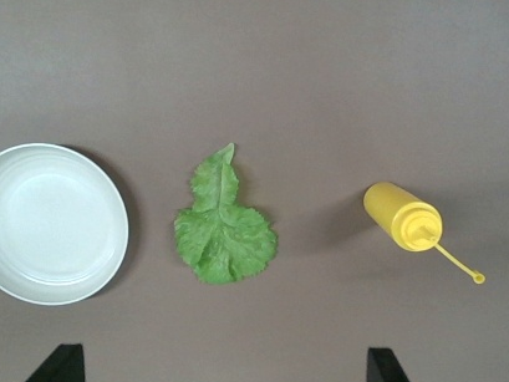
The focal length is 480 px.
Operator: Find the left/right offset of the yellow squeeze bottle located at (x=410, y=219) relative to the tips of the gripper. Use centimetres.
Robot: Roughly 14.8 centimetres right.
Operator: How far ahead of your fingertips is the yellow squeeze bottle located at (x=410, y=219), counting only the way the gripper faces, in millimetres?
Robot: 273 millimetres more.
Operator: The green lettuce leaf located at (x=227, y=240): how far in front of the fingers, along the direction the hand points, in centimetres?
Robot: I'd say 41.2 centimetres.
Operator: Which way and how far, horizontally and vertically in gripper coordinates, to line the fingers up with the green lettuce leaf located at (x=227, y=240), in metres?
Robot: It's 0.027 metres left and 0.057 metres down.
